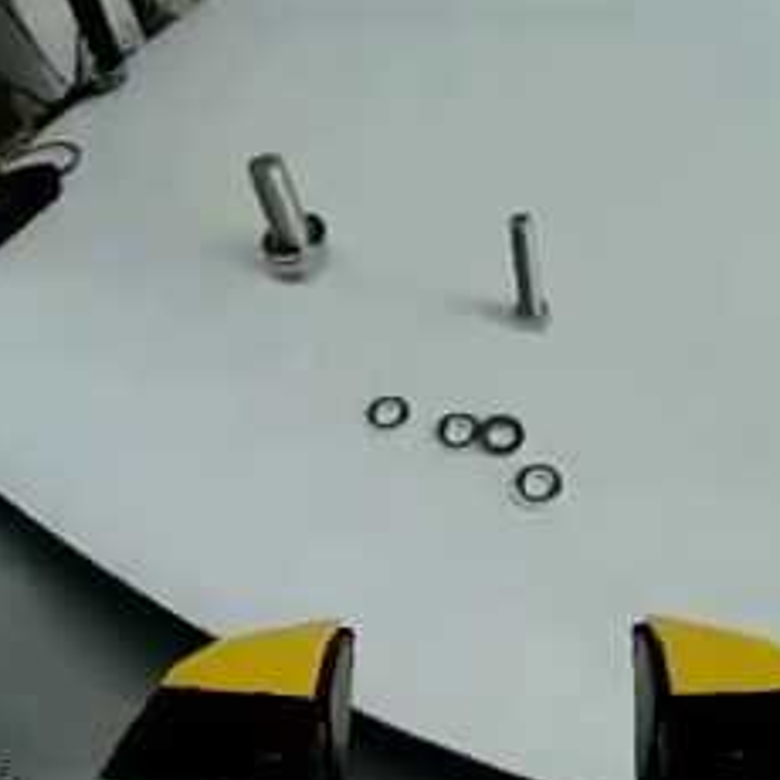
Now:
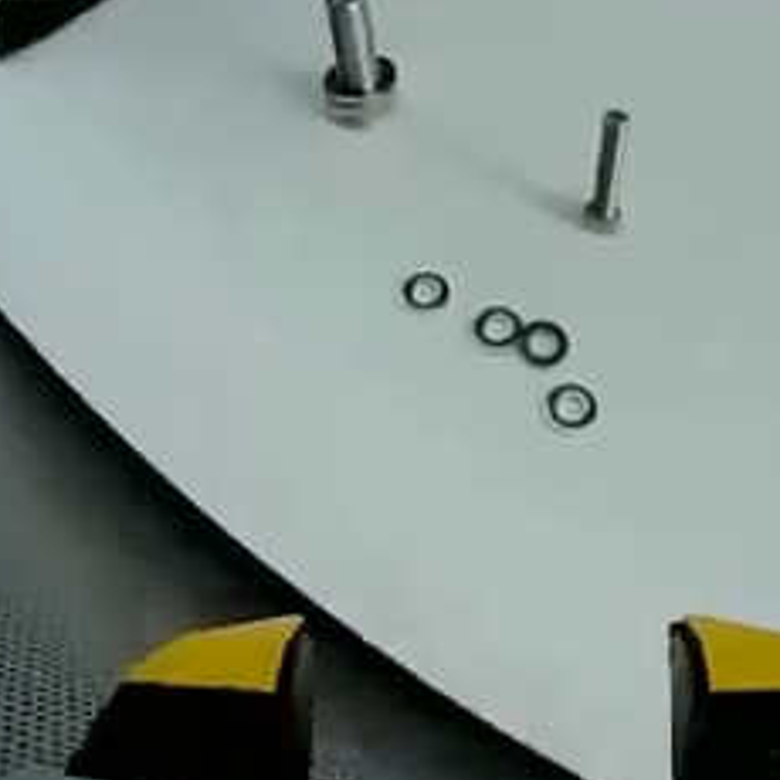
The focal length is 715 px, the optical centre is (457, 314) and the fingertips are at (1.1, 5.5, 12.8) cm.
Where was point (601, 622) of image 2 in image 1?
[602, 669]
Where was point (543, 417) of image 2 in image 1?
[512, 497]
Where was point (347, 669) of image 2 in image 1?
[382, 762]
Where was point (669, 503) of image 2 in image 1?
[644, 550]
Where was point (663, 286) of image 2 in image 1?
[604, 363]
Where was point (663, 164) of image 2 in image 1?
[581, 253]
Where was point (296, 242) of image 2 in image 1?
[261, 392]
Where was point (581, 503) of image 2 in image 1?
[562, 567]
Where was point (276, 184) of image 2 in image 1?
[234, 344]
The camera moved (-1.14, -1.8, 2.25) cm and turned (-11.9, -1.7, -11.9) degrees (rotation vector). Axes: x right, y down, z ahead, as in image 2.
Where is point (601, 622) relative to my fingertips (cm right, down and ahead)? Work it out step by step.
Same point in image 1: (602, 669)
Lens distortion: too large to triangulate
Depth: about 21.9 cm
Right of the camera: about 4.8 cm
Down from the camera: about 10.3 cm
From the fingertips = (right, down, depth) - fingertips = (4.8, 10.3, 21.9) - (1.1, 5.5, 12.8) = (3.7, 4.8, 9.1) cm
Would the fingertips close on that exact spot? no
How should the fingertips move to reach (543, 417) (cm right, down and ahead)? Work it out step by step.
Same point in image 1: (512, 497)
Lens distortion: too large to triangulate
Depth: about 25.9 cm
Right of the camera = (x - centre x) * depth / focal length = (543 - 457) * 25.9 / 715 = 3.1 cm
Down from the camera = (y - centre y) * depth / focal length = (417 - 314) * 25.9 / 715 = 3.7 cm
From the fingertips = (right, down, depth) - fingertips = (3.1, 3.7, 25.9) - (1.1, 5.5, 12.8) = (2.0, -1.8, 13.1) cm
Would the fingertips close on that exact spot? no
